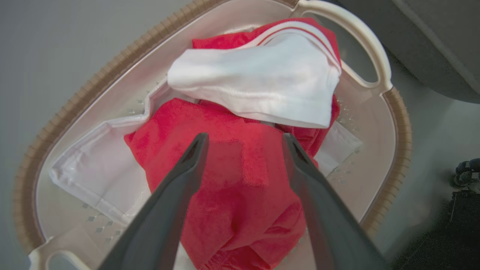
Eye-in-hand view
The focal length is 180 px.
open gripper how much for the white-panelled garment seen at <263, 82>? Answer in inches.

3.1 inches

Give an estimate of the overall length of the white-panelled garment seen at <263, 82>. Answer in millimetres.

125 millimetres

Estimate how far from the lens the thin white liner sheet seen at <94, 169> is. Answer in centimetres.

15.7 centimetres

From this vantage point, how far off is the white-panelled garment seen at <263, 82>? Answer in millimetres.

138 millimetres

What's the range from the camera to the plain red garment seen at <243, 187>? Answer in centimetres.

13.7 centimetres

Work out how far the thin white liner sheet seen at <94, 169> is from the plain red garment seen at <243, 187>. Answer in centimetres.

13.3 centimetres

